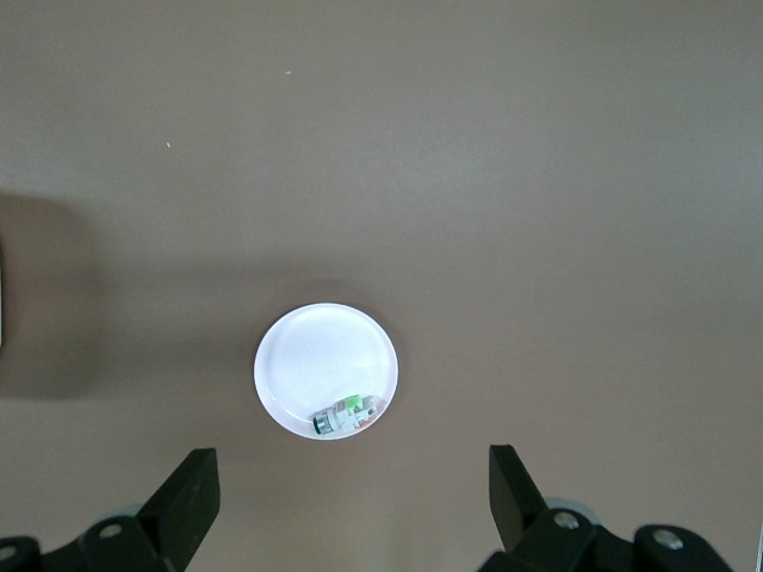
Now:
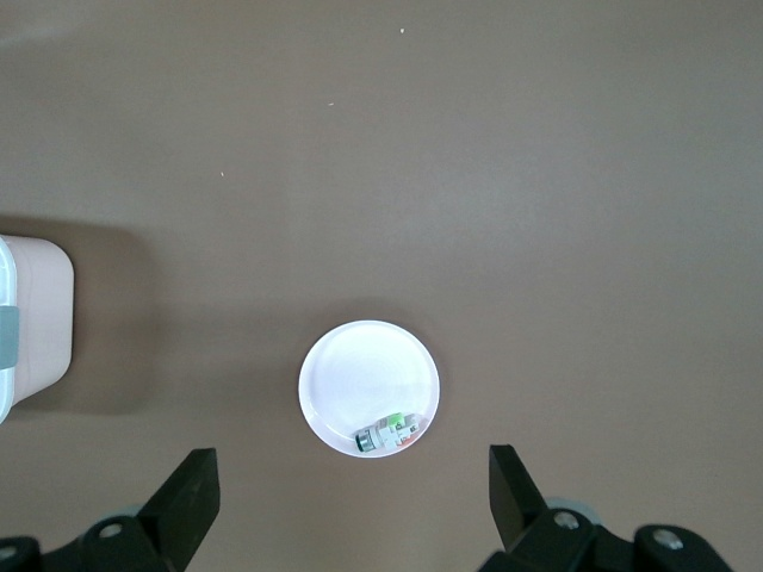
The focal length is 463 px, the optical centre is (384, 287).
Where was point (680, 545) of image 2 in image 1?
on the gripper
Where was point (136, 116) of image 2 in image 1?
[66, 74]
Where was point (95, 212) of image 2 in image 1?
[23, 182]
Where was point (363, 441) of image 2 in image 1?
[320, 424]
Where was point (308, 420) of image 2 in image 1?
[264, 403]
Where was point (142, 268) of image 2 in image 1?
[80, 245]
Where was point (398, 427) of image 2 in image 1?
[356, 410]
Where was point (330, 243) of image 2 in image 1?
[287, 222]
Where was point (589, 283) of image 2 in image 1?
[547, 267]
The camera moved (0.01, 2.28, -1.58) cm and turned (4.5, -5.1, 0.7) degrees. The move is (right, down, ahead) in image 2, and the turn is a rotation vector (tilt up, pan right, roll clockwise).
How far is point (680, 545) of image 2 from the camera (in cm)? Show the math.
In image 1: it moves with the camera, so can't triangulate
Estimated depth ≈ 9.2 cm
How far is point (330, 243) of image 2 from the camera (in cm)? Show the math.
In image 1: (287, 222)
Lens distortion: small
With the camera's turn undone = (287, 222) rotated by (-4.5, 5.1, -0.7) degrees = (329, 260)
Disparity in y = 260 - 243 = 17 px
Pixels from centre = 260 - 287 = -27 px
Depth = (focal length · move down - pixels from centre · move ahead) / disparity = (463 · 2.28 - (-27) · (-1.58)) / 17 = (1055.64 - 42.66) / 17 = 1012.98 / 17 = 59.6 cm
